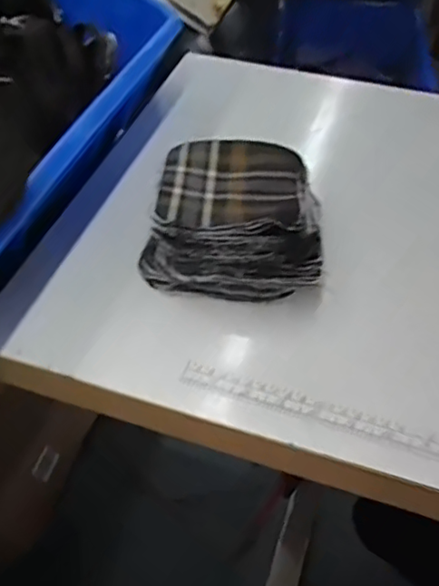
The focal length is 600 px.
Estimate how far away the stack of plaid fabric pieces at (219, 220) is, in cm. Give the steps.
Edges: (138, 259), (323, 259)
True size ≈ 16.0 cm
Size in pixels = 323 - 138 = 185 px
Distance = focal length · true size / size in pixels = 600 · 16.0 / 185 = 51.9 cm
